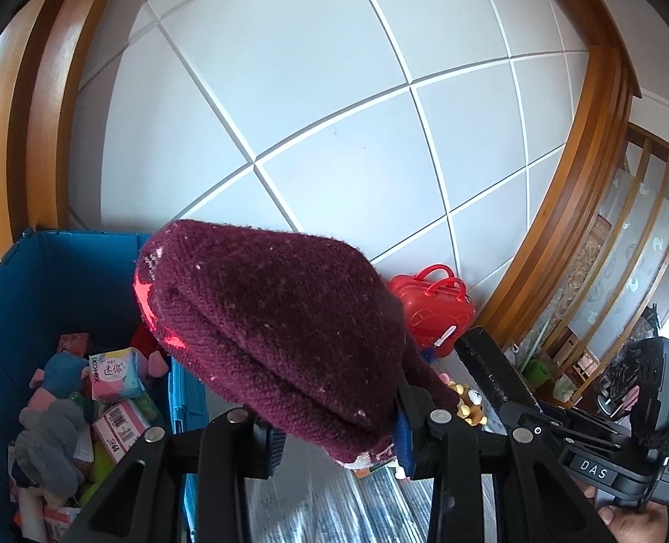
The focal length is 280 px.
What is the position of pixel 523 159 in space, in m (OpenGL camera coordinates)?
(0.666, 0.411, -0.784)

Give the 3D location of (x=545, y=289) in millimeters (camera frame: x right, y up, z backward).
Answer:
(1023, -69, -1094)

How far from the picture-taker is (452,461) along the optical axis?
54 mm

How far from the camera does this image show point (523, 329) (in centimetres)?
126.0

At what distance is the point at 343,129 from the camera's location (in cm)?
57.7

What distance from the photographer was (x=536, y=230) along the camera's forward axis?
2.999 ft

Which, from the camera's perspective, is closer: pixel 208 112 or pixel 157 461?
pixel 157 461

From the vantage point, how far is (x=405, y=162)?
2.203ft

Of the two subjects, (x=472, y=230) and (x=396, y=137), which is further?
(x=472, y=230)

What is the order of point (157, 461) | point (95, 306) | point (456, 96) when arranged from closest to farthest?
1. point (157, 461)
2. point (95, 306)
3. point (456, 96)

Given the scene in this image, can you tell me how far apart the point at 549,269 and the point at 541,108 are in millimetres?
699

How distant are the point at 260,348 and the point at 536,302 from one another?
147.8 cm

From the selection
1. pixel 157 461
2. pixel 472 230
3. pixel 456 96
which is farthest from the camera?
pixel 472 230

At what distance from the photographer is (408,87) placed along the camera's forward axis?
0.557 metres

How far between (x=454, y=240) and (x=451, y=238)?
1.5 centimetres

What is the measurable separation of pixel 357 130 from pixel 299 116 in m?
0.136

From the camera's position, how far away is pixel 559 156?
82.7 centimetres

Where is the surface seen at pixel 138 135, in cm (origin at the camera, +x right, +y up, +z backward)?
(-39.8, 28.7, -42.4)

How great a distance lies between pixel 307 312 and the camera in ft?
0.266

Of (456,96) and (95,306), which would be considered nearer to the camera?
(95,306)

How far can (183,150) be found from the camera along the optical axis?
48.5 centimetres

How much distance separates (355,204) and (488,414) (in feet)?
2.580

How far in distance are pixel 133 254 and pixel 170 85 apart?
1.134ft
